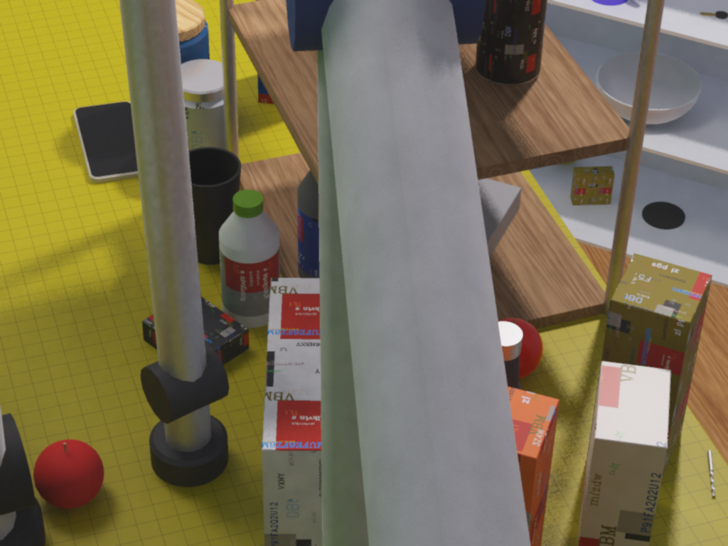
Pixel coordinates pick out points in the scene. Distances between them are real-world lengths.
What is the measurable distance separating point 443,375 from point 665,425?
0.662m

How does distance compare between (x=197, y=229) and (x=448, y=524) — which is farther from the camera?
(x=197, y=229)

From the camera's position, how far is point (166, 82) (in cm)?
133.3

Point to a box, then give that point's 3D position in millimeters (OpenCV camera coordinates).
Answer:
(293, 416), at (-60, 121, 1442)

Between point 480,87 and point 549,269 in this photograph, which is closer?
point 480,87

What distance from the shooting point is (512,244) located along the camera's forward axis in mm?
1851

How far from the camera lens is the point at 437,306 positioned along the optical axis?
0.830 metres

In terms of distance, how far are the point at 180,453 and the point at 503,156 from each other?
412mm

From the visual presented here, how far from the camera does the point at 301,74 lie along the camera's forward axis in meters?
1.717

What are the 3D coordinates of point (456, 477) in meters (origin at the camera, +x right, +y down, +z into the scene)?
(0.042, 0.094, 0.783)

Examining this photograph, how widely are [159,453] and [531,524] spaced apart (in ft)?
1.208

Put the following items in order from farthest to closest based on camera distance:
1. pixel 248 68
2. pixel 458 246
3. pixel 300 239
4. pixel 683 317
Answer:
1. pixel 248 68
2. pixel 300 239
3. pixel 683 317
4. pixel 458 246

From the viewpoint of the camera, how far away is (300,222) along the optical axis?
5.745 ft

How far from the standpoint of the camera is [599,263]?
3.306 m

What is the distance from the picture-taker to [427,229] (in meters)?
0.853

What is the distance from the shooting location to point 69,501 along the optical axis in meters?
1.537

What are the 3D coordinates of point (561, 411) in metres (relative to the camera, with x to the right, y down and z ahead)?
(0.195, 0.136, 1.676)

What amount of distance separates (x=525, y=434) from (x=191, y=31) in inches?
30.19
